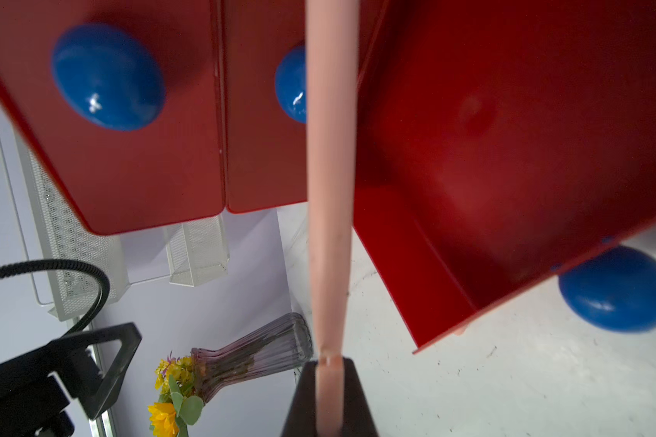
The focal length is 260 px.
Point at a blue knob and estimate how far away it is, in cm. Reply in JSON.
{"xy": [107, 76], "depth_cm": 8.1}
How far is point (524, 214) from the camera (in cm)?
15.0
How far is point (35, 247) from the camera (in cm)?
45.2
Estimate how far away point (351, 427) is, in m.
0.06
